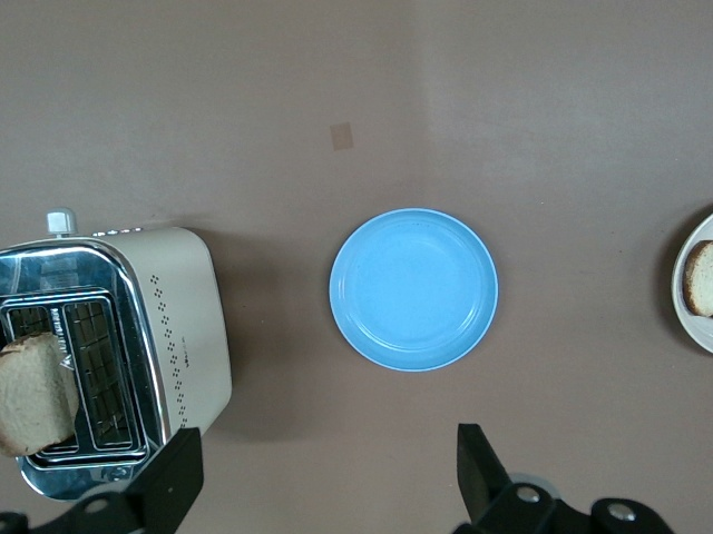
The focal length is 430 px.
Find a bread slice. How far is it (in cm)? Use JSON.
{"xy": [37, 396], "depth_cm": 37.7}
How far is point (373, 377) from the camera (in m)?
0.558
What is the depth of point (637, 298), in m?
0.519
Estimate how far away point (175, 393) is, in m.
0.410
